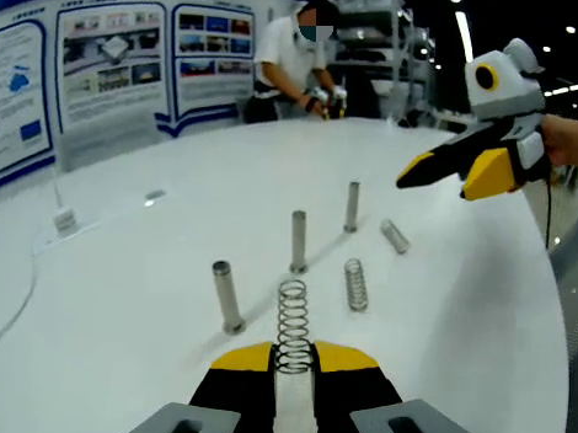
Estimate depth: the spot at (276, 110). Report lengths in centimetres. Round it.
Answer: It's 145 cm away.
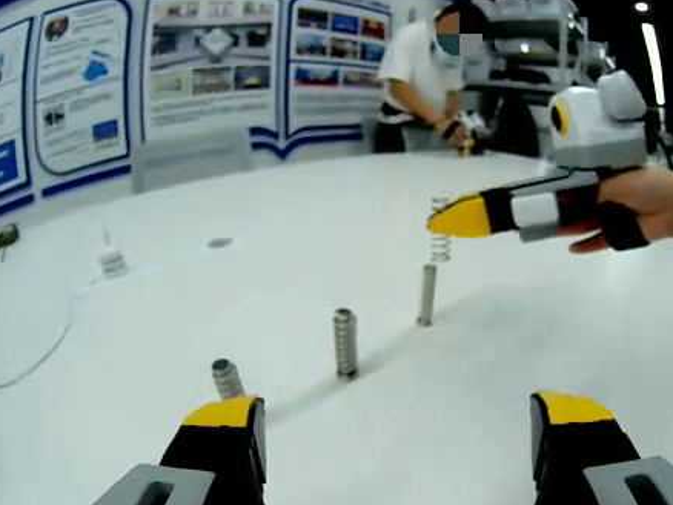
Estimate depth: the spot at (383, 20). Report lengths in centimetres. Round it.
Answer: It's 226 cm away.
